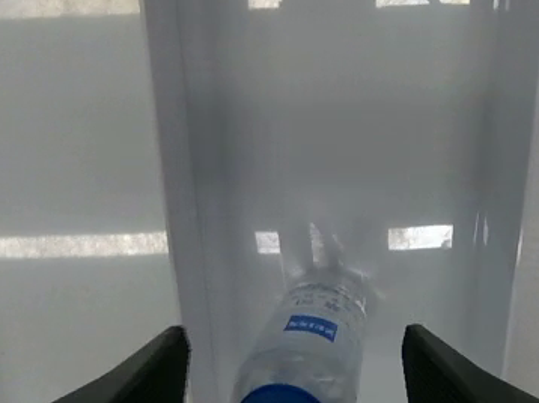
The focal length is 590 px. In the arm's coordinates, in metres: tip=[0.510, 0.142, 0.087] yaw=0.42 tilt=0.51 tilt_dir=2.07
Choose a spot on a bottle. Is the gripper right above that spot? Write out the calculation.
Bottle: at (297, 382)
Going straight down, the gripper lands at: (305, 232)
Error right in the image ≈ 0.001 m
Error up in the image ≈ -0.015 m
Image right, in the arm's axes = (cos(yaw), sin(yaw)) = (cos(0.42), sin(0.42)) = (0.913, 0.408)
Image up, in the arm's axes = (-sin(yaw), cos(yaw)) = (-0.408, 0.913)
Move = error right × image right + error up × image up = 0.001 × (0.913, 0.408) + (-0.015) × (-0.408, 0.913) = (0.007, -0.013) m
Target = tip + move = (0.510, 0.142) + (0.007, -0.013) = (0.517, 0.129) m
Length of the move = √(0.007² + (-0.013)²) = 0.015 m
Lined up (within 0.02 m)? 0.015 < 0.02, so yes
